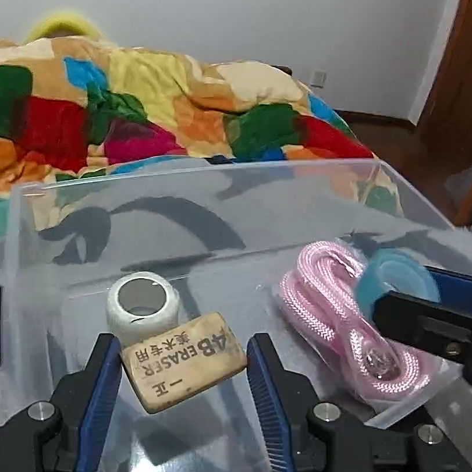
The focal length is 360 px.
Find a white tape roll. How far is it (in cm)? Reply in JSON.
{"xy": [142, 299], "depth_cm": 18.9}
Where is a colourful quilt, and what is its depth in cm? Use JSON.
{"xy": [61, 107], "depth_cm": 53.6}
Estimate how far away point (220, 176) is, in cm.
20.0
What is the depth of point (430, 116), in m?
1.778
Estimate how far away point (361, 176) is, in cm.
23.7
